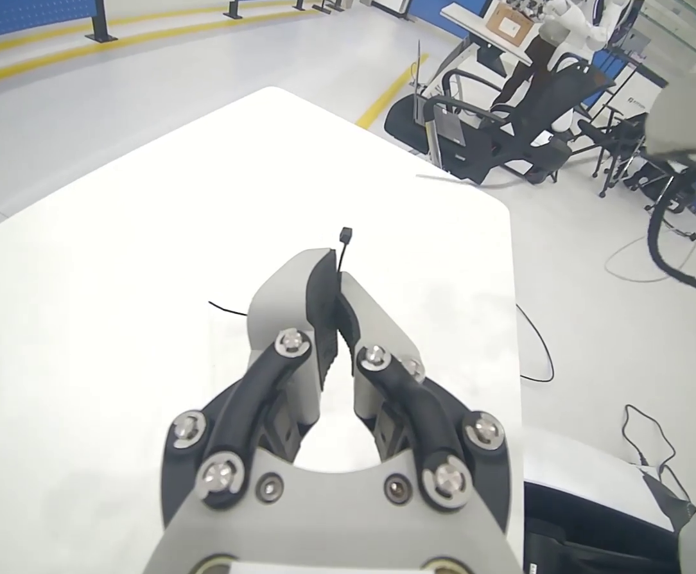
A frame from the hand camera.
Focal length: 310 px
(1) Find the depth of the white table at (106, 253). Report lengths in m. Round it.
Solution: 0.29 m
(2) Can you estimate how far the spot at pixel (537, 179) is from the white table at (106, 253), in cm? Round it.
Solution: 290 cm
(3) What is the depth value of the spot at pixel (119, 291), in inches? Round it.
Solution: 11 in
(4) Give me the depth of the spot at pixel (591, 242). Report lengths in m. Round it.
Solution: 2.28 m
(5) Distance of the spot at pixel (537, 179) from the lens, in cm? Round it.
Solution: 245 cm
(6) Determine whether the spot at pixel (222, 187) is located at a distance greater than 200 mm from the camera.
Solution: yep
